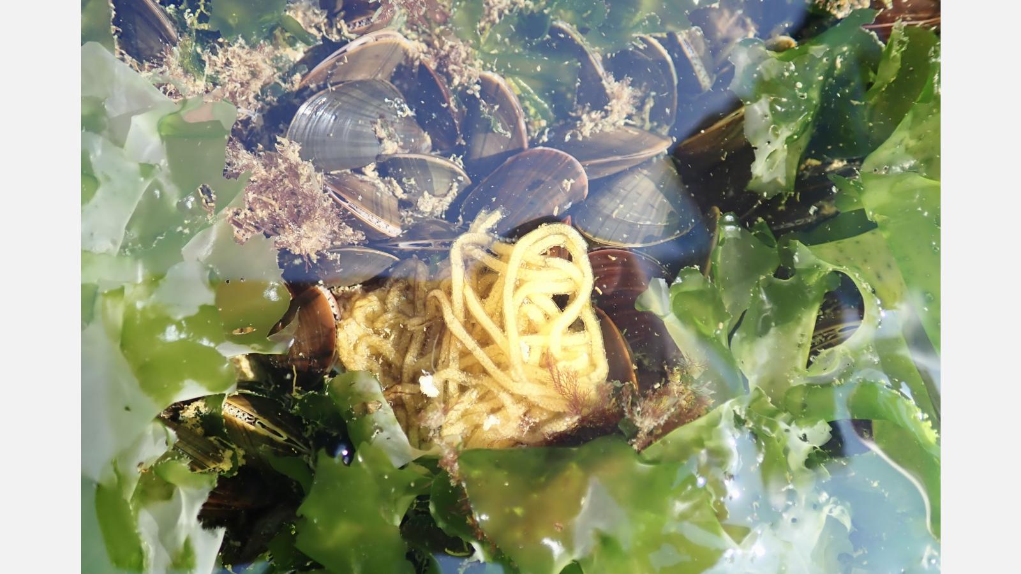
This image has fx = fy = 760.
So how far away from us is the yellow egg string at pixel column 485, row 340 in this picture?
Around 0.268 metres.

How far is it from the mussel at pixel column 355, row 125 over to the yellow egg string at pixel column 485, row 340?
Around 0.090 metres.

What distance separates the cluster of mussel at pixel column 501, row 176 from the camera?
Around 0.271 metres.

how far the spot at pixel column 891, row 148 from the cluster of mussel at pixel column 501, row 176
Around 0.137 metres.

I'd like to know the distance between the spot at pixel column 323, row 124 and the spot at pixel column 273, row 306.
Around 0.068 metres.

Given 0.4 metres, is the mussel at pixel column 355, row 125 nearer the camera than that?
Yes.

